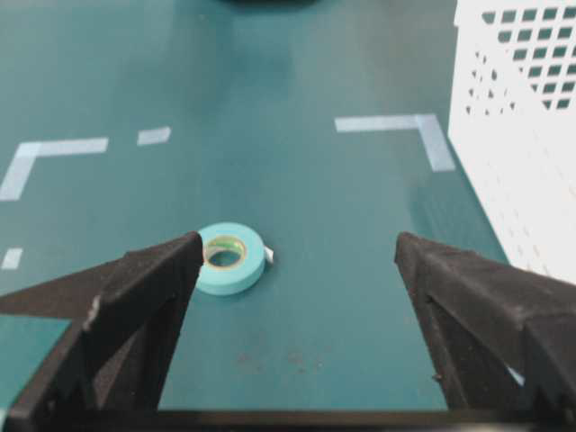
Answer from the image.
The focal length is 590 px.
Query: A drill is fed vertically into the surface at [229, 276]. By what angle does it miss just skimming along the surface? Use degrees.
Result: 89
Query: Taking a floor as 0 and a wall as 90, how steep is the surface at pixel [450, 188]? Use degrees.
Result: 0
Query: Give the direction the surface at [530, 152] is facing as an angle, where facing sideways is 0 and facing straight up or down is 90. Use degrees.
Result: 7
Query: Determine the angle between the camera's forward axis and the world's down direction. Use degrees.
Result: 45
